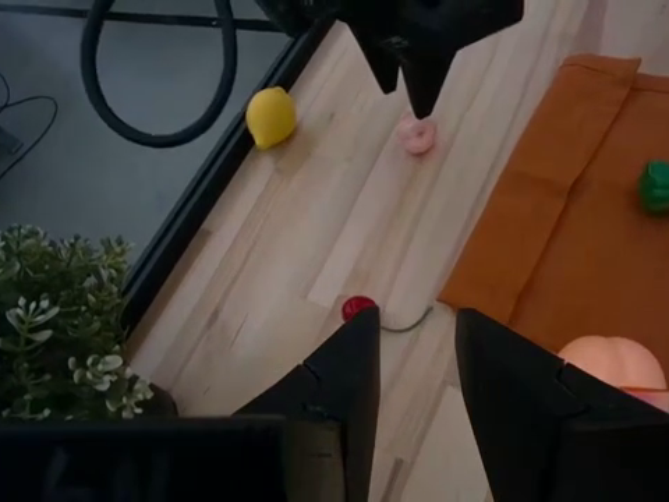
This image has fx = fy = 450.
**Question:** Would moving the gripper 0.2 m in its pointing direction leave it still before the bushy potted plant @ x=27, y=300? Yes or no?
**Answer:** No.

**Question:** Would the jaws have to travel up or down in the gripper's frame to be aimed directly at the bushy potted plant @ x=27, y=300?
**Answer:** Down.

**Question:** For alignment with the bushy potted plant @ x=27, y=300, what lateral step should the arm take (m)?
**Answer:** 0.165 m left.

